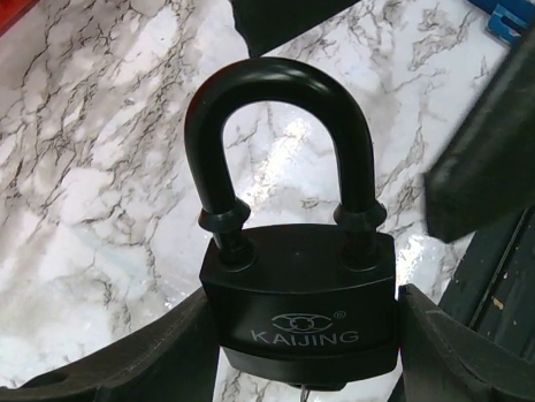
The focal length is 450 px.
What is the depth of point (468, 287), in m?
0.351
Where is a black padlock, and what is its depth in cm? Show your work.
Position in the image: (300, 295)
Edge pixels: (212, 233), (385, 213)
Span in pixels = √((385 − 212)² + (233 − 213)²) = 174 px
Physical span ≈ 4.5 cm
Distance = focal length × physical span ÷ span in pixels = 450 × 4.5 ÷ 174 = 11.6 cm
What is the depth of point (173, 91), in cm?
33.5
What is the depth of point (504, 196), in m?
0.061
